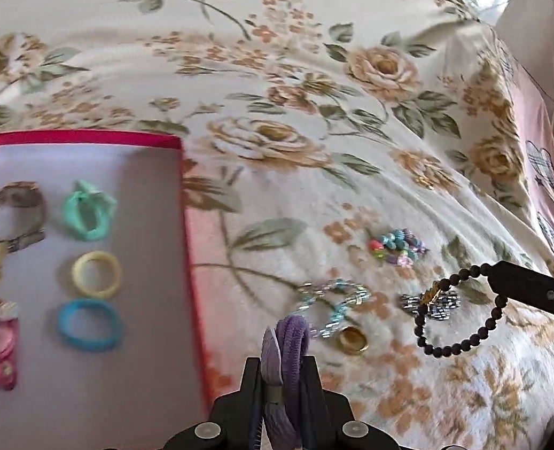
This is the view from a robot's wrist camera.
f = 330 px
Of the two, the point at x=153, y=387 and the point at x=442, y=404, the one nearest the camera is the point at x=153, y=387.
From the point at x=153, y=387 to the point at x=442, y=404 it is 199 mm.
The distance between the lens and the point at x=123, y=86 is 392 mm.
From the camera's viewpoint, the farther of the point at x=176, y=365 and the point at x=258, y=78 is the point at x=258, y=78.
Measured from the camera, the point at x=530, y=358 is 259 mm away.
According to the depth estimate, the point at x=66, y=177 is 255 mm from the camera.
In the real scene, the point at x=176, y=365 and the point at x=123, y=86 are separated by 385 mm, point to point.
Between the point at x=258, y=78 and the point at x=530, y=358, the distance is 544 mm.
